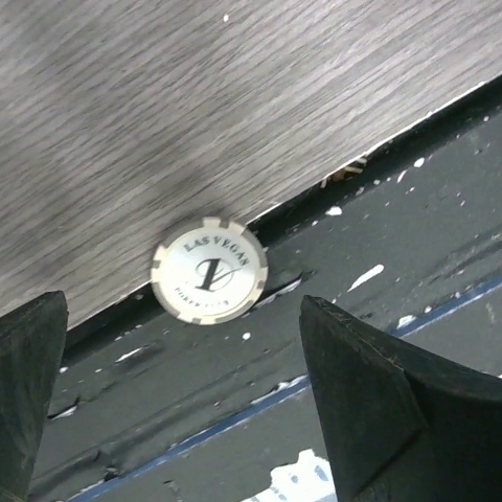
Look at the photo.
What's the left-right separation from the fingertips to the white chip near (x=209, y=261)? 10 millimeters to the right
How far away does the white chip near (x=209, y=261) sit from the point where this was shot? 153 millimeters
